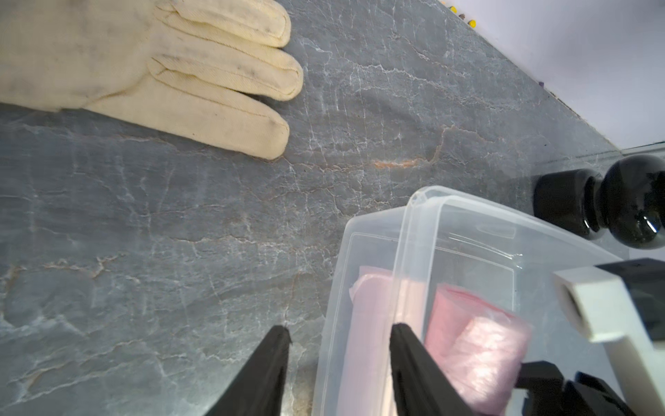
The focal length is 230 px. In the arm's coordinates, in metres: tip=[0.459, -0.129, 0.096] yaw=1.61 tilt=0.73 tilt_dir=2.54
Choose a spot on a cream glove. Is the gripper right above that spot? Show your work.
Cream glove: pixel (143, 71)
Spot straight below the gripper: (281, 292)
Error right in the picture: about -0.082 m
Error up in the picture: about 0.122 m
Picture right, in the arm's axes = (cos(yaw), sin(yaw)) = (cos(1.61), sin(1.61)) = (-0.039, 0.999)
Picture up, in the arm's axes = (-sin(yaw), cos(yaw)) = (-0.999, -0.039)
Move = error right * picture right + error up * picture up = -0.082 * (-0.039, 0.999) + 0.122 * (-0.999, -0.039) = (-0.119, -0.087) m
Goal = tip + move = (0.459, -0.129) + (-0.119, -0.087) = (0.340, -0.216) m
Length of the move = sqrt((-0.119)^2 + (-0.087)^2) = 0.147 m
Lined up (within 0.02 m)? 0.147 >= 0.02, so no
